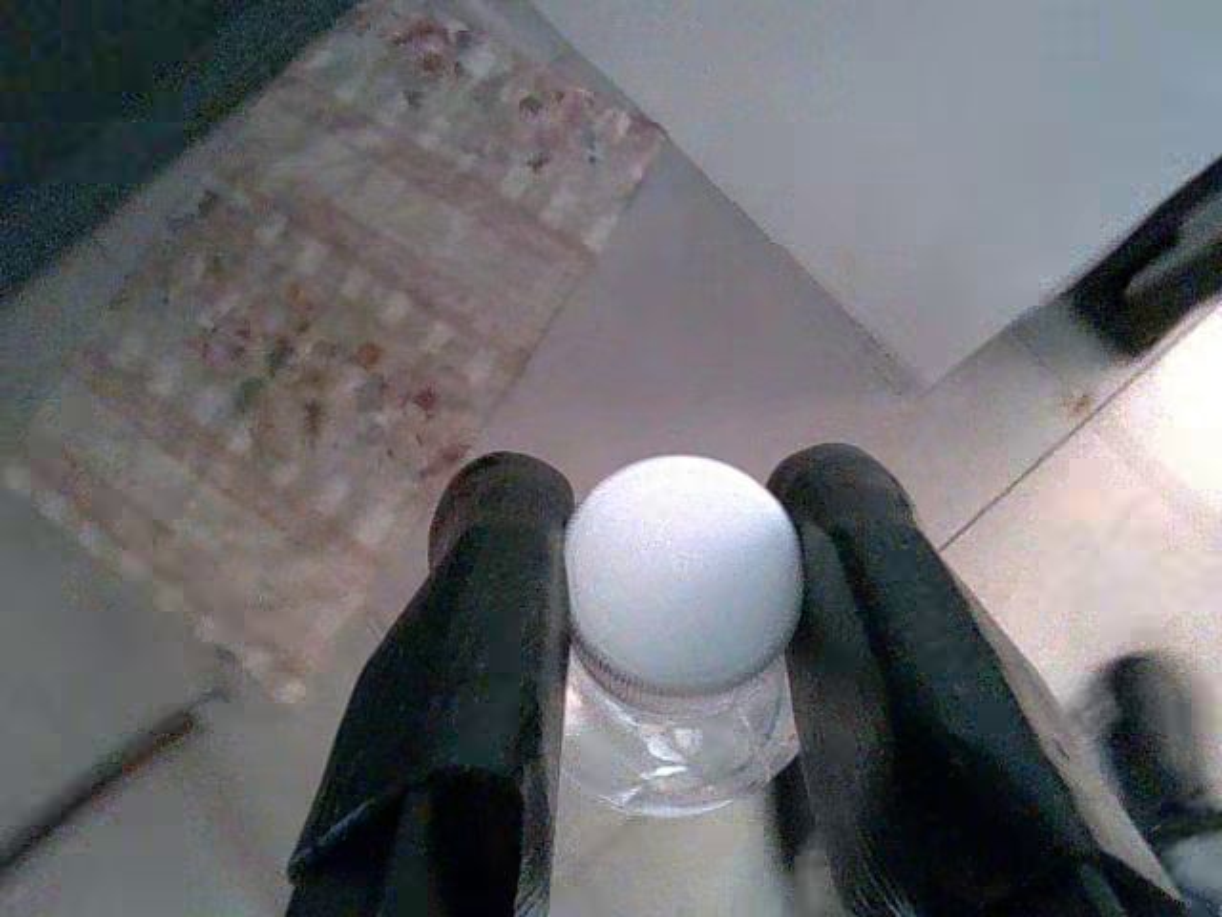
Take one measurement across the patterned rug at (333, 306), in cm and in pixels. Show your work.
Physical size ≈ 59.5 cm
Edge pixels: (151, 589), (501, 46)
Size in the image = sqrt((501 - 151)^2 + (589 - 46)^2) = 646 px
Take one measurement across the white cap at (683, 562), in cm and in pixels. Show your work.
Physical size ≈ 2.7 cm
Edge pixels: (683, 457), (683, 692)
Size in the image = 692 - 457 = 235 px
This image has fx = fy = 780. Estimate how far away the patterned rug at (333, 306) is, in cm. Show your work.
Distance from the camera = focal length * physical size / size in the image = 780 * 59.5 / 646 = 71.8 cm
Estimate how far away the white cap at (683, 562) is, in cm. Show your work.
Distance from the camera = focal length * physical size / size in the image = 780 * 2.7 / 235 = 9.0 cm
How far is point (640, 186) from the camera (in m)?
0.70
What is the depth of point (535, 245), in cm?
70.2
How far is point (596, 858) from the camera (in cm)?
62.2
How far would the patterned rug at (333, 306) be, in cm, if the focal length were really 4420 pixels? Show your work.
Distance from the camera = focal length * physical size / size in the image = 4420 * 59.5 / 646 = 407.1 cm
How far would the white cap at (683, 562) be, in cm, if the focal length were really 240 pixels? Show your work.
Distance from the camera = focal length * physical size / size in the image = 240 * 2.7 / 235 = 2.8 cm
